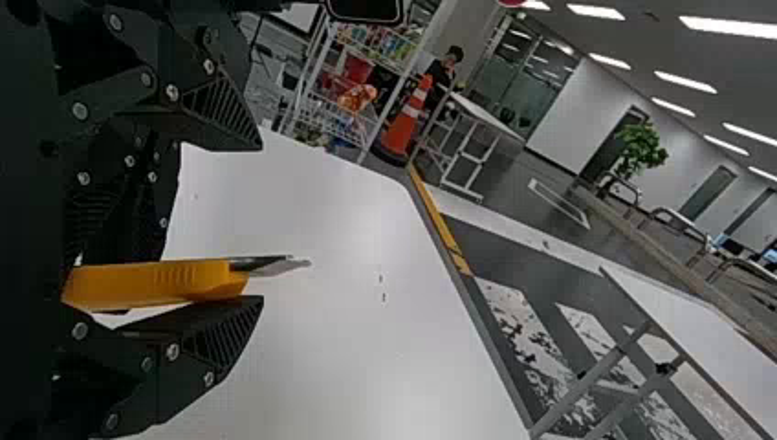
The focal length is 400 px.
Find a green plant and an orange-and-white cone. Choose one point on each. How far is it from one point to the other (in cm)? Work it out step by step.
Green plant: pixel (644, 156), depth ≈ 599.2 cm
Orange-and-white cone: pixel (389, 151), depth ≈ 346.7 cm
Offset in the image plane ≈ 384.2 cm
Depth offset = 599.2 - 346.7 = 252.5 cm
Total distance = sqrt(offset in the image plane^2 + depth offset^2) = sqrt(384.2^2 + 252.5^2) = 459.7 cm
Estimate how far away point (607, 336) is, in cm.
266.4
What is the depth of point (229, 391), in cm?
29.9
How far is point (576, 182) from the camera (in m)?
6.092
